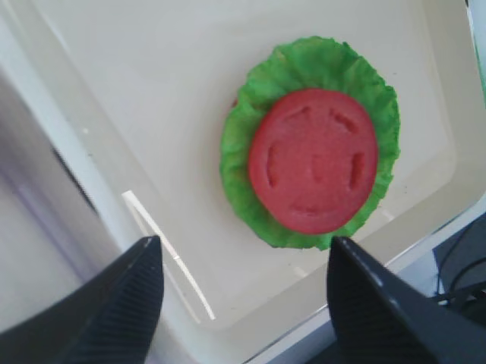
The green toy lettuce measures 4.4 inches across.
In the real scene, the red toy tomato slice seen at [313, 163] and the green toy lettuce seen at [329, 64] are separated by 2.2 inches, point to point.
